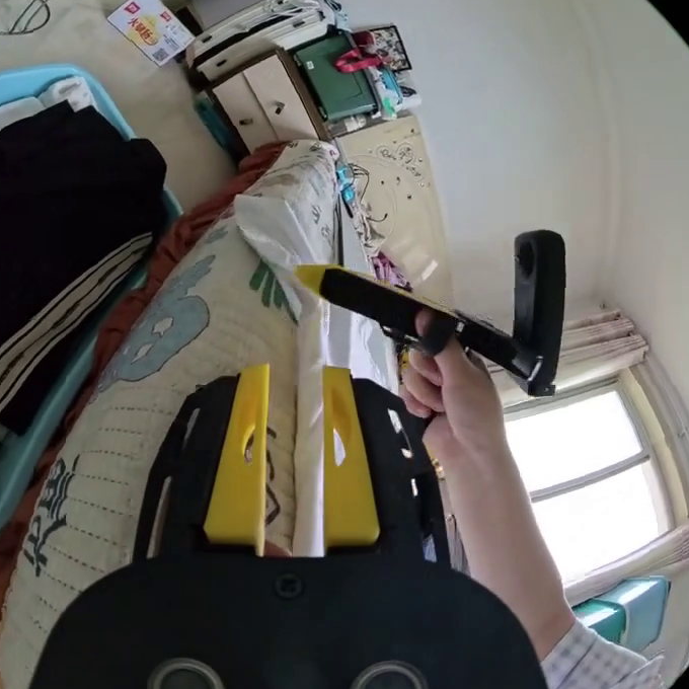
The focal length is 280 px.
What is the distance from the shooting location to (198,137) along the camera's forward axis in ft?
3.279

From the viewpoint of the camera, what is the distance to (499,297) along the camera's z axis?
8.381 feet

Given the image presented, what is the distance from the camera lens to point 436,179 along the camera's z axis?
1.811 m

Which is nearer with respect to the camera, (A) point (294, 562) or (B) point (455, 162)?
(A) point (294, 562)

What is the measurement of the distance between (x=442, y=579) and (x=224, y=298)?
0.768ft

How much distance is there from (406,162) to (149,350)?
2.060 meters

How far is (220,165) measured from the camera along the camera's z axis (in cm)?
113.0

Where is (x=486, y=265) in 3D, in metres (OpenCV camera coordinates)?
(1.261, -0.687, 2.320)

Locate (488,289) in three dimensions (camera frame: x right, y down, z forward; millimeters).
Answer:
(1360, -519, 2496)

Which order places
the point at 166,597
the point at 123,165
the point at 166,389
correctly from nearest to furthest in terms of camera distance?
the point at 166,597 → the point at 166,389 → the point at 123,165

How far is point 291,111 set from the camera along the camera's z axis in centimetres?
108.4

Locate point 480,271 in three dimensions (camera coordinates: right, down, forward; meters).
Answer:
(1.219, -0.650, 2.365)

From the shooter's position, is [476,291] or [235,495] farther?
[476,291]

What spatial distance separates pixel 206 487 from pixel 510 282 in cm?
290.9

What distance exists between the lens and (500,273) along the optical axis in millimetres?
2366

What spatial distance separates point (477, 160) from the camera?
1692 mm

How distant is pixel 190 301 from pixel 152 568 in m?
0.217

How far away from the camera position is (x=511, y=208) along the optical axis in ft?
6.295

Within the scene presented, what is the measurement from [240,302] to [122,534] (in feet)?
0.627

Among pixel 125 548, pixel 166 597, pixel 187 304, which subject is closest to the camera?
pixel 166 597

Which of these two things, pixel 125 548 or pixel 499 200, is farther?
pixel 499 200

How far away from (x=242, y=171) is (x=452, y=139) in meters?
1.431

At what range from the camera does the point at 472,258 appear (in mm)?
2278
